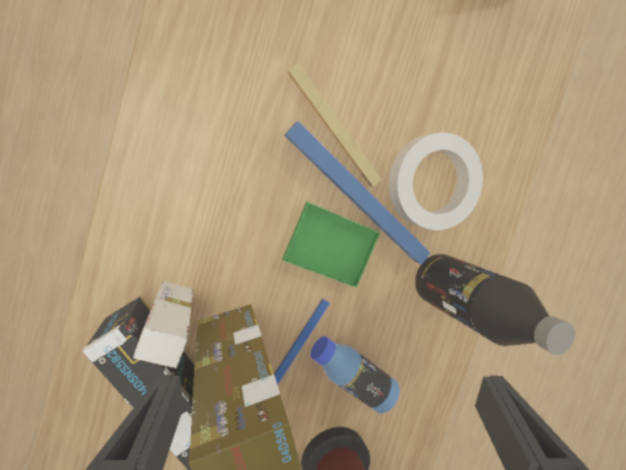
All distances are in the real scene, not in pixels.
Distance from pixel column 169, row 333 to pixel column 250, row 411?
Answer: Roughly 9.1 centimetres.
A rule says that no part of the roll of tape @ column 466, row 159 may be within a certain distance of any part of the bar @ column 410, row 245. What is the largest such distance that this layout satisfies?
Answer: Roughly 1.1 centimetres.
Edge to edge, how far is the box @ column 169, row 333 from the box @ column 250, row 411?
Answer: Roughly 1.8 centimetres.
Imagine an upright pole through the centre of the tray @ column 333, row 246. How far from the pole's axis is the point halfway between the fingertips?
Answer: Roughly 10.4 centimetres.
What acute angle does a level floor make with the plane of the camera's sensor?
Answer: Roughly 18 deg.
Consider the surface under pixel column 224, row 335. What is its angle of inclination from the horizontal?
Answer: Roughly 90 deg.
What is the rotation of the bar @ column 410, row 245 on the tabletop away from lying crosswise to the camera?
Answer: Roughly 42 deg.
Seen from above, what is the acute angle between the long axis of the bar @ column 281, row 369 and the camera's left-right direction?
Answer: Roughly 56 deg.
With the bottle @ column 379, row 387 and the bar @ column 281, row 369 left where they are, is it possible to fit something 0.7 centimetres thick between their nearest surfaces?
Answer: Yes.
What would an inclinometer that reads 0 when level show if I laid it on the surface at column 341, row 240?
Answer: Roughly 0 deg.
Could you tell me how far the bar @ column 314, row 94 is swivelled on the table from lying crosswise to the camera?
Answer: Roughly 51 deg.
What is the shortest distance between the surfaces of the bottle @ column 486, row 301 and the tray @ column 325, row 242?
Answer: Roughly 7.4 centimetres.
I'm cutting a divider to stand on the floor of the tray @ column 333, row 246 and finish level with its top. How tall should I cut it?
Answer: Roughly 0.9 centimetres.
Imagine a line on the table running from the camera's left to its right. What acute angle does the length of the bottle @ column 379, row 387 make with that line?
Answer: Roughly 41 deg.
